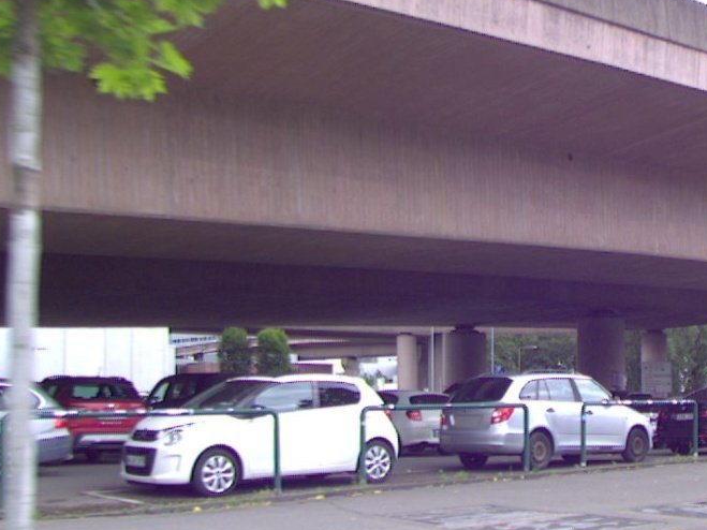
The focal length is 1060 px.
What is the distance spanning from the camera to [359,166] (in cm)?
1899

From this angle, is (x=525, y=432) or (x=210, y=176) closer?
(x=525, y=432)

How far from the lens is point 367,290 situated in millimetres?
32715

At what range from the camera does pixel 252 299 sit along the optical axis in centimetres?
3325

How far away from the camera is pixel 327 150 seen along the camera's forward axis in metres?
18.6

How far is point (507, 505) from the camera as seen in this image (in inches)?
454

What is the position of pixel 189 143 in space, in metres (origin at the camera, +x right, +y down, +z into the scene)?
(-2.43, -1.76, 17.20)

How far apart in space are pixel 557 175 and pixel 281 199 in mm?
6639

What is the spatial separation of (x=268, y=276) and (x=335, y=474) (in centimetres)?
1565

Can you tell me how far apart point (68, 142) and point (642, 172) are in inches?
507

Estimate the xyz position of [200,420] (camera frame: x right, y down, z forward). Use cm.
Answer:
(-178, 179, 1297)

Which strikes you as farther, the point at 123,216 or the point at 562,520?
the point at 123,216

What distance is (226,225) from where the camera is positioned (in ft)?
59.7

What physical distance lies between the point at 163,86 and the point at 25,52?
0.82 metres

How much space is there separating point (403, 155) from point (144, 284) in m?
11.3

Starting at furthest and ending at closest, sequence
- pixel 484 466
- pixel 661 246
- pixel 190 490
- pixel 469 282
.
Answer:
pixel 469 282 > pixel 661 246 > pixel 484 466 > pixel 190 490

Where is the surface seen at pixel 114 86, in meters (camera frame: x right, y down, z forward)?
(-0.93, -0.67, 4.54)

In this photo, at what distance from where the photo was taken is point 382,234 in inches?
773

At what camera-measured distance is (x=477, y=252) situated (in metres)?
22.6

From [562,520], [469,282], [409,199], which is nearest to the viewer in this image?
[562,520]

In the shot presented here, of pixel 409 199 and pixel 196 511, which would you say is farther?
pixel 409 199

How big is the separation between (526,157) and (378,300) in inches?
596

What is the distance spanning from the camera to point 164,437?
42.3ft
